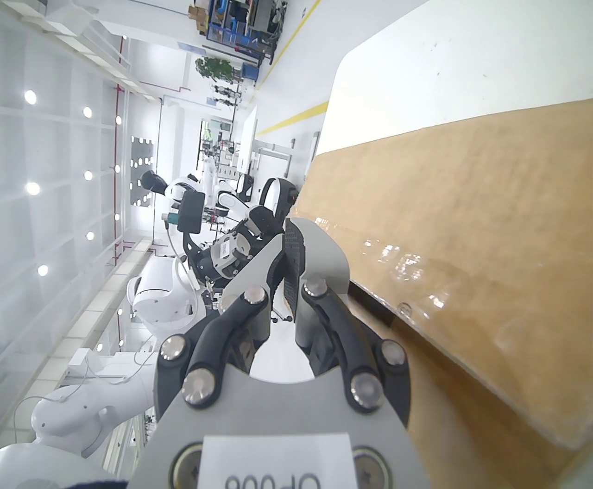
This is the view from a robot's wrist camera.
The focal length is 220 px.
point (238, 11) z distance from camera:
398.5cm
camera range to point (270, 203):
222.8cm
point (164, 285) or point (259, 20) in front:
point (164, 285)
more remote of point (425, 254) and point (381, 346):
point (425, 254)
viewer distance to point (78, 390):
41.4cm
point (425, 254)–point (78, 390) distance:
65.5cm
distance between point (164, 285) and point (270, 203):
190.5cm
